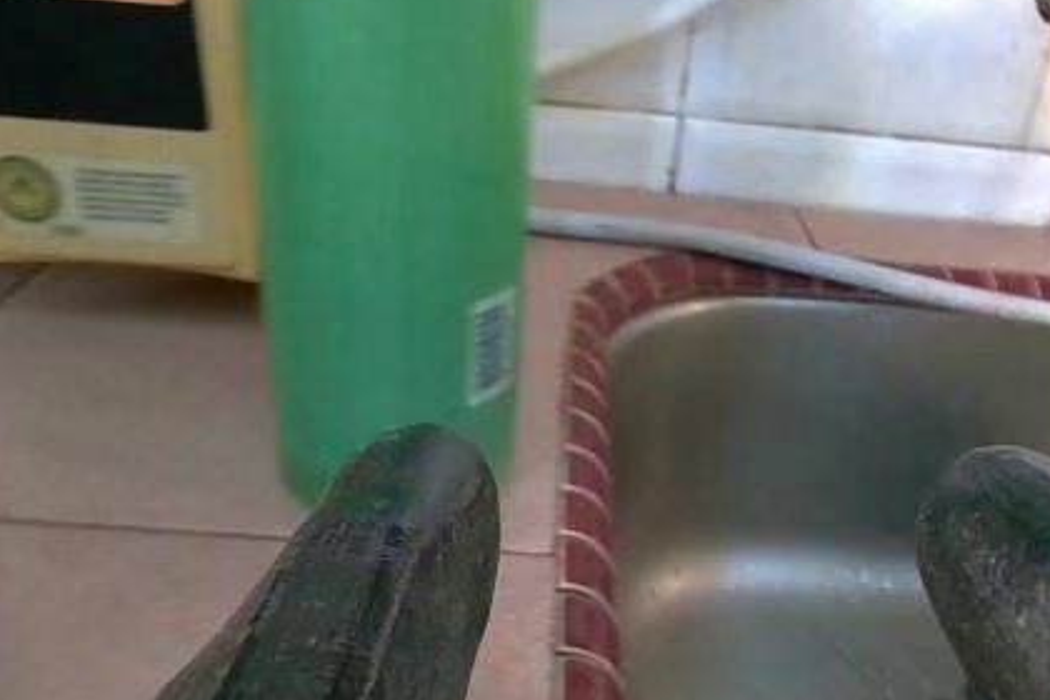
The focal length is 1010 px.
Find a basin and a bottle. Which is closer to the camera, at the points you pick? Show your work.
Basin: pixel (836, 578), depth: about 46.0 cm
Bottle: pixel (393, 178), depth: about 19.8 cm
Depths: 19.8 < 46.0
Closer: bottle
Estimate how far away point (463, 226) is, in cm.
20.9
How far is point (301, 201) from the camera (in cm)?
20.2
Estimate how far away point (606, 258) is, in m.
0.40
